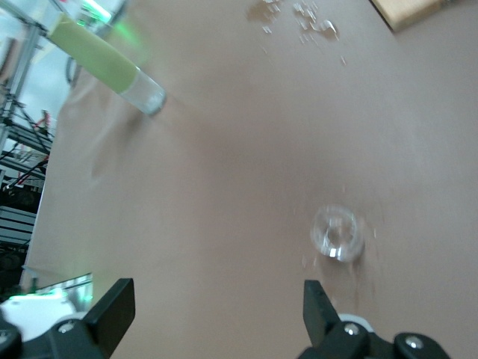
If the end effector travels 0.19 meters straight along where it's pointed, does it stop short of the wooden cutting board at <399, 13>? yes
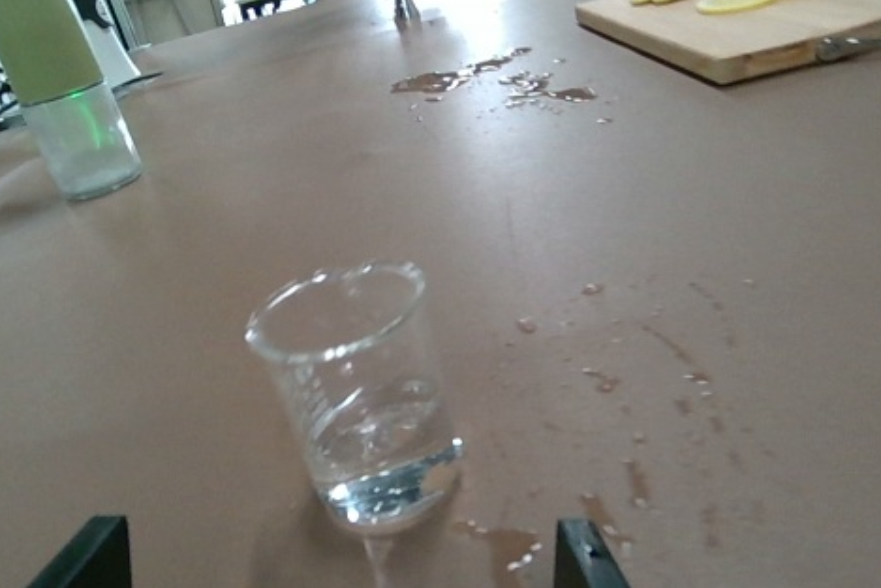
If the end effector travels 0.03 meters straight along where it's pointed, does it stop short of the brown liquid spill at <511, 547>? no
